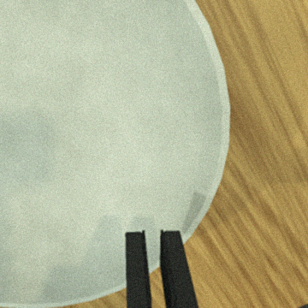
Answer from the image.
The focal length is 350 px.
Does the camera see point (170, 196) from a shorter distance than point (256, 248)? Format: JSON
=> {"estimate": true}
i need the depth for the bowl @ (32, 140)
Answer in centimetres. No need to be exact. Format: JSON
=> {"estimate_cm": 17}
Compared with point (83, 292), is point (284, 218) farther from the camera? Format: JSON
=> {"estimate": true}
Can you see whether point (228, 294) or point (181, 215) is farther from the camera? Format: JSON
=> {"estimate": "point (228, 294)"}
